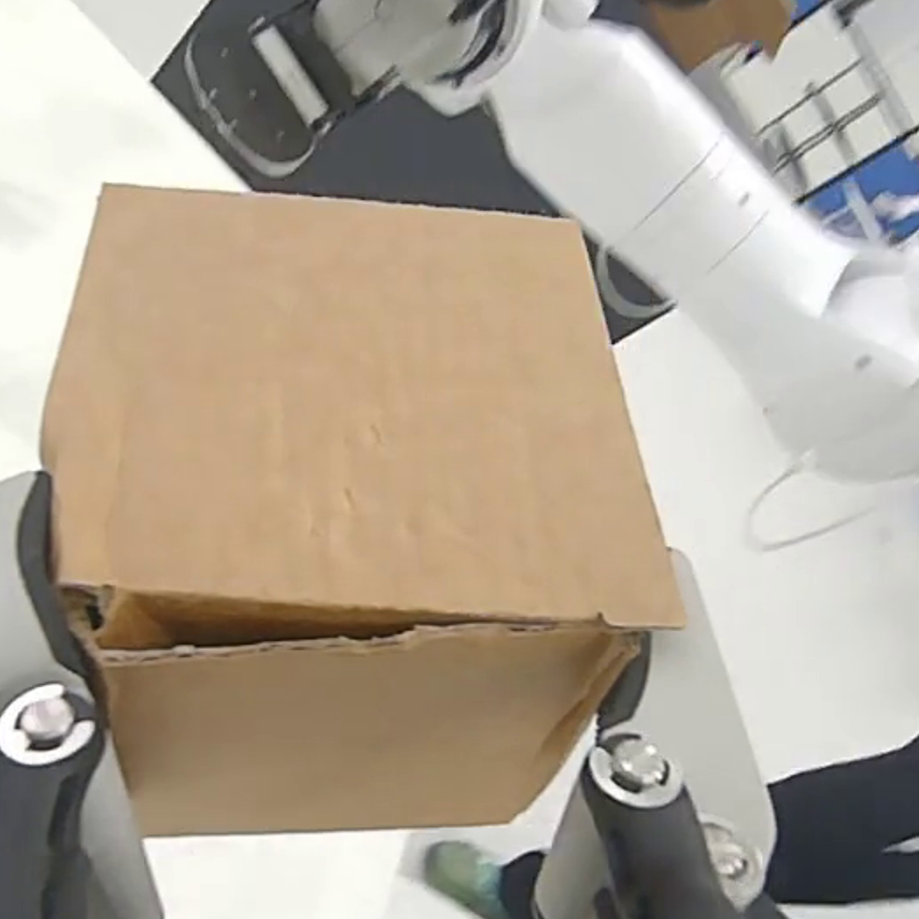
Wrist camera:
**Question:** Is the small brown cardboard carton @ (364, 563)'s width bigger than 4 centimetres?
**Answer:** Yes.

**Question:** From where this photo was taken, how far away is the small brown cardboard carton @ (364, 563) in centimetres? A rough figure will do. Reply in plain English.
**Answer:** The estimated depth of the small brown cardboard carton @ (364, 563) from the camera is 10 centimetres.

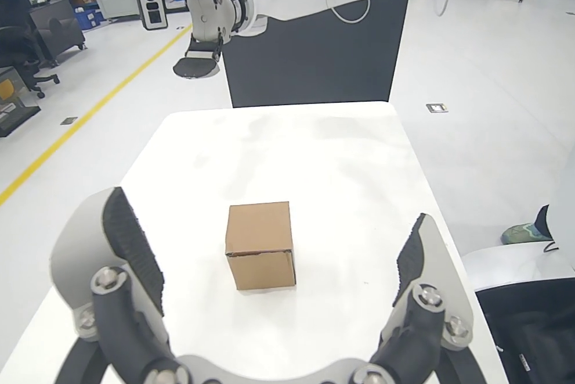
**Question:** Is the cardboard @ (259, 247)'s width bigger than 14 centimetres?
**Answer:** No.

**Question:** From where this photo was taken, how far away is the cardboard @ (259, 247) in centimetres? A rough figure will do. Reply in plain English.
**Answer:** The estimated depth of the cardboard @ (259, 247) from the camera is 32 centimetres.

